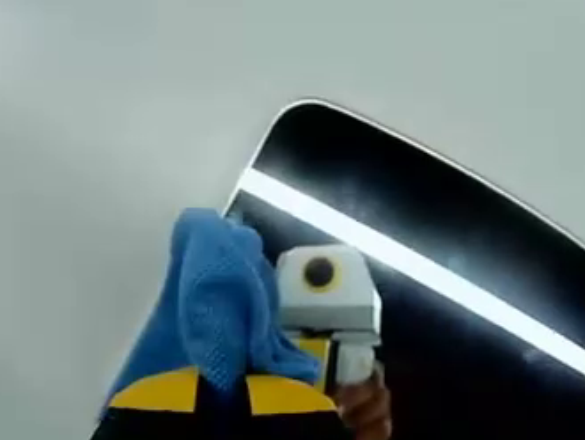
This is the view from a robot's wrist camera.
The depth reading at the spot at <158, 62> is 15.8 centimetres.
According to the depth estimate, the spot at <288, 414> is 8.3 centimetres from the camera.
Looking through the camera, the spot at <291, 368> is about 11.3 centimetres away.
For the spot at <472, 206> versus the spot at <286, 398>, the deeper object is the spot at <472, 206>.
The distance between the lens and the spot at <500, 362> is 12.5 centimetres.
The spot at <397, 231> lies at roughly 13.5 centimetres from the camera.
